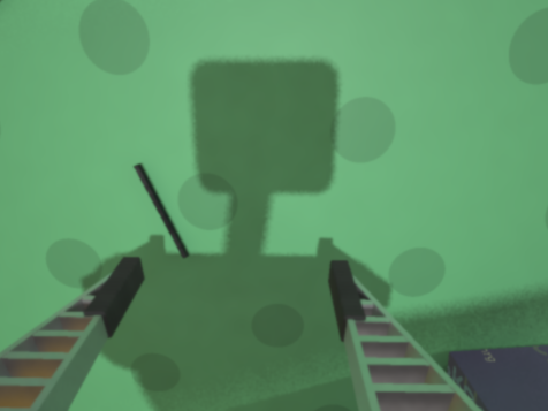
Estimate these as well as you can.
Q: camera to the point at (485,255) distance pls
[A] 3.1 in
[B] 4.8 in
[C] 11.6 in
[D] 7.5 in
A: [B]
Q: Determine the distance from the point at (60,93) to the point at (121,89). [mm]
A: 20 mm
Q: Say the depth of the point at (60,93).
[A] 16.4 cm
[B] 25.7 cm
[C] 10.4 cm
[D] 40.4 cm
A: [C]
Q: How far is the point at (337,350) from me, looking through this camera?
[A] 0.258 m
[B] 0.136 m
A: [B]
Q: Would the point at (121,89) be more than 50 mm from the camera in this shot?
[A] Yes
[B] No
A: [A]
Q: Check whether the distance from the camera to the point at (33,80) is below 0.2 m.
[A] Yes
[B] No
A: [A]
